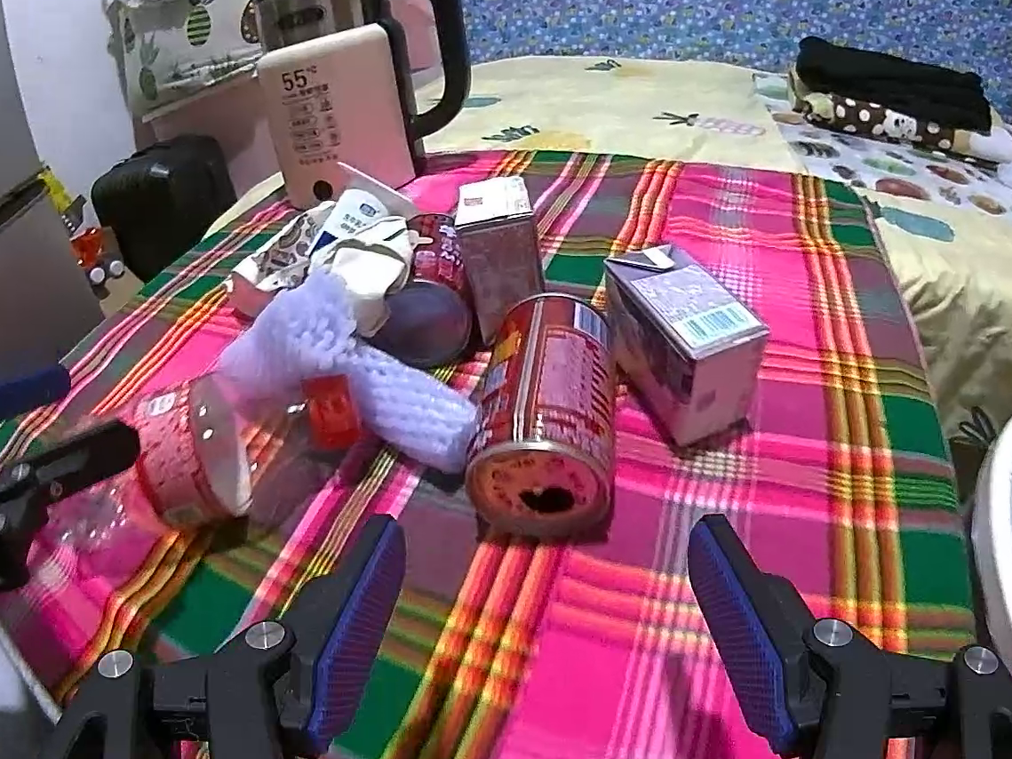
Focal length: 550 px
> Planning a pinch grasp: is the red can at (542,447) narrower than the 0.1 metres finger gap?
yes
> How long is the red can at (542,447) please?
0.093 metres
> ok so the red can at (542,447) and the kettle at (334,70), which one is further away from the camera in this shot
the kettle
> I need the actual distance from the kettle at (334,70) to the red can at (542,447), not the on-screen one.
0.393 metres
